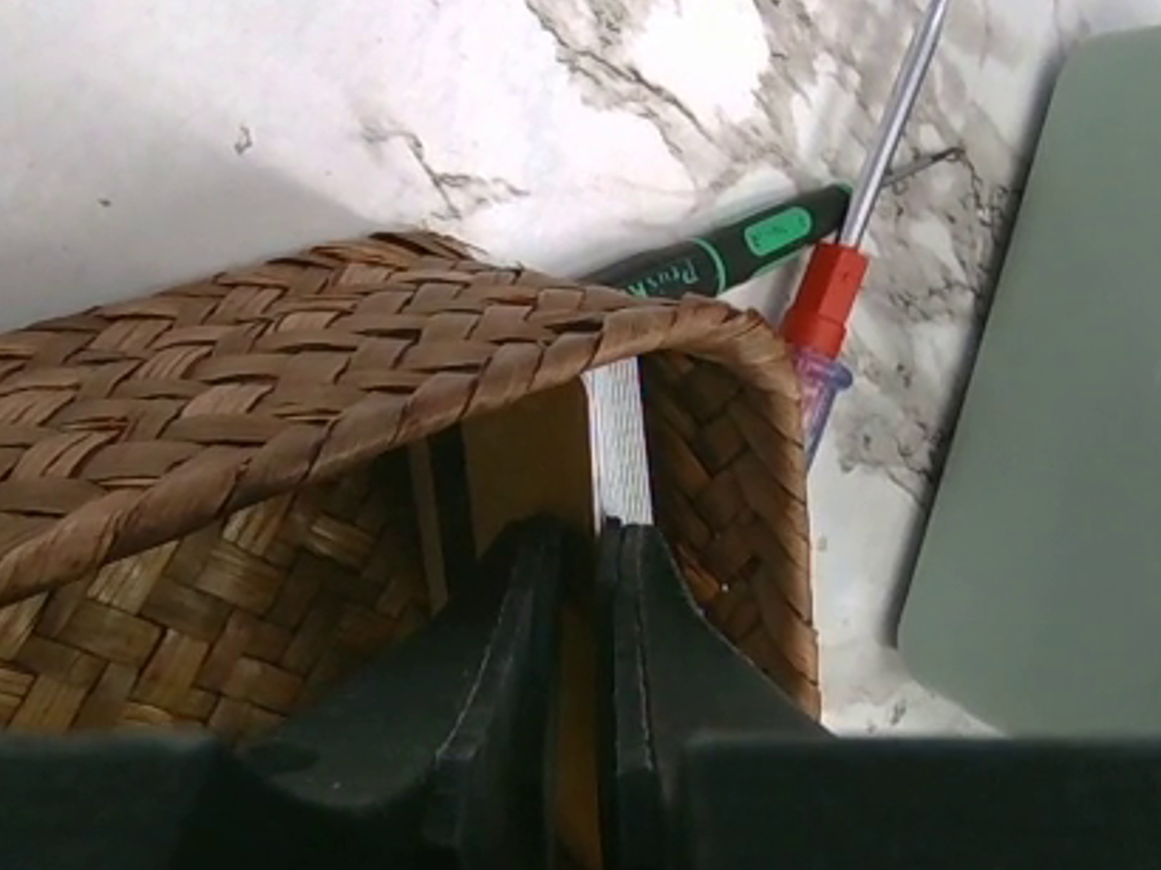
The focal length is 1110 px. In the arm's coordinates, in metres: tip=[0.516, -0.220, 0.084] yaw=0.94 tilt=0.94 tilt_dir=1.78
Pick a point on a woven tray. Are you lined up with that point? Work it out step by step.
Woven tray: at (111, 517)
Spot straight below the gripper: (583, 550)
Error right in the picture ~ -0.060 m
Error up in the picture ~ 0.019 m
Picture right, in the arm's axes = (cos(yaw), sin(yaw)) = (cos(0.94), sin(0.94)) = (0.590, 0.808)
Picture up, in the arm's axes = (-sin(yaw), cos(yaw)) = (-0.808, 0.590)
Move = error right * picture right + error up * picture up = -0.060 * (0.590, 0.808) + 0.019 * (-0.808, 0.590) = (-0.051, -0.037) m
New position = tip + move = (0.516, -0.220) + (-0.051, -0.037) = (0.465, -0.257) m
Distance to move = sqrt((-0.051)**2 + (-0.037)**2) = 0.063 m
Lined up (within 0.02 m)? 0.063 >= 0.02, so no
